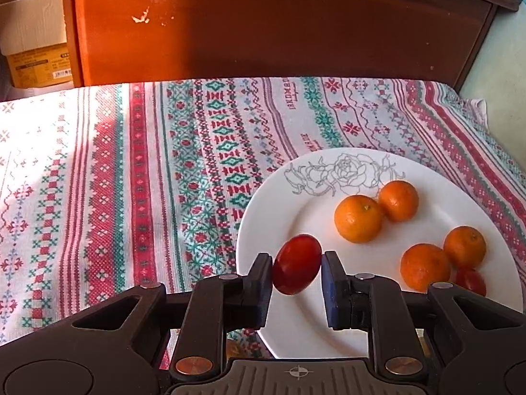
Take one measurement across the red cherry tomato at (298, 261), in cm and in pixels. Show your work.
True size ≈ 2.6 cm
Opposite edges: (279, 291), (314, 238)
Size in pixels = √((314 - 279)² + (291 - 238)²) = 64 px
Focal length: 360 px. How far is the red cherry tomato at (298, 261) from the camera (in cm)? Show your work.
Distance from the camera = focal length · true size / size in pixels = 360 · 2.6 / 64 = 14.6 cm
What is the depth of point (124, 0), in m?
0.249
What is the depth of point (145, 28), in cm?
27.4
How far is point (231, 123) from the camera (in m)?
0.292
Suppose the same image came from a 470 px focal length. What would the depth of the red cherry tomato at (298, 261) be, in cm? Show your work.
Distance from the camera = focal length · true size / size in pixels = 470 · 2.6 / 64 = 19.1 cm
